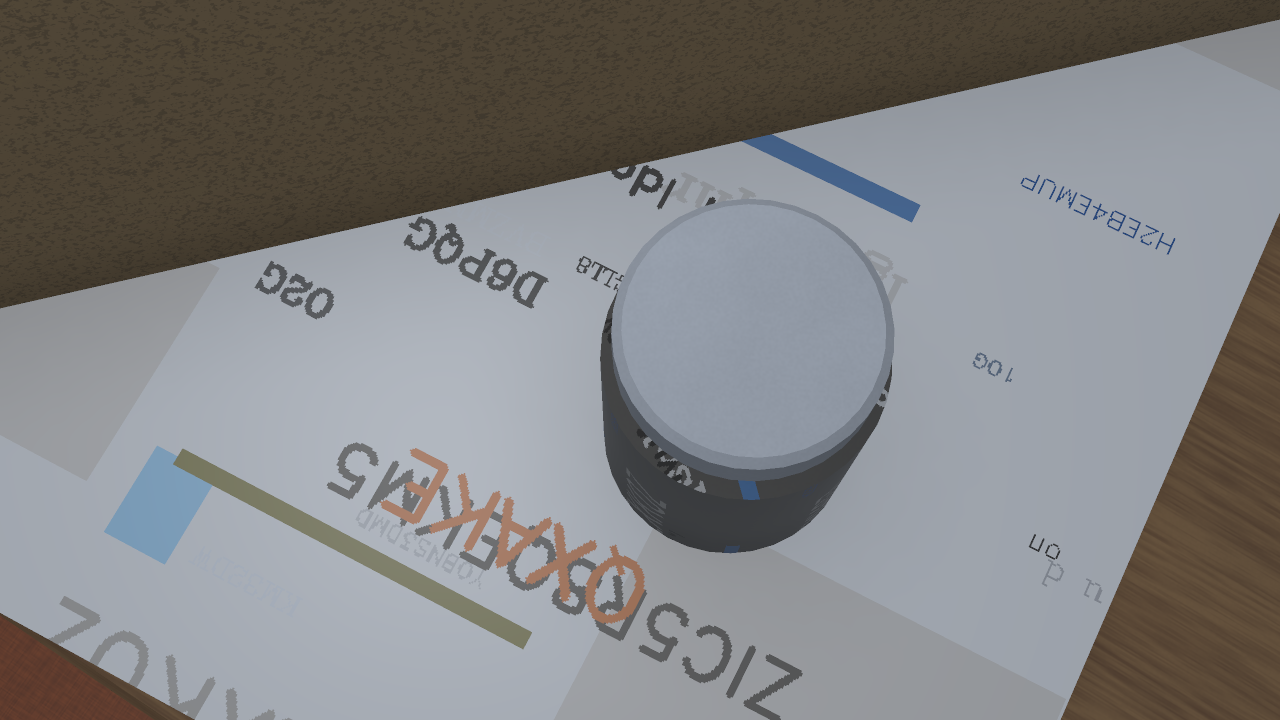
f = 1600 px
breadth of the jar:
6.1 centimetres
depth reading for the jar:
31.7 centimetres
